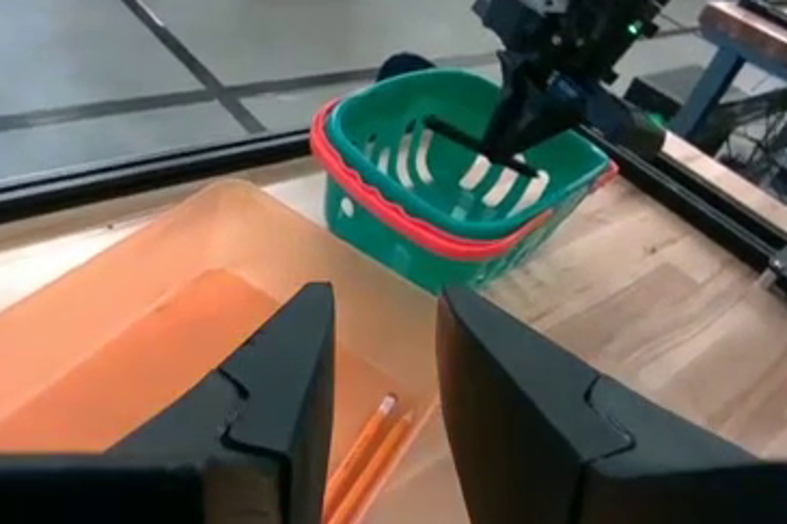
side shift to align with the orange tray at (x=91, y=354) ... Left by 14.6 cm
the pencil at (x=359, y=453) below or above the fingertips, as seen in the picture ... Below
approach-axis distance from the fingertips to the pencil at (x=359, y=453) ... 21.6 cm
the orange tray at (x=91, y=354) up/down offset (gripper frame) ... Down by 16.0 cm
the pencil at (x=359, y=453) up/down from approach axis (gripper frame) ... Down by 20.8 cm
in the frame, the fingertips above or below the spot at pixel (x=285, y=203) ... Below
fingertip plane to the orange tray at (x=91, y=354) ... 24.0 cm
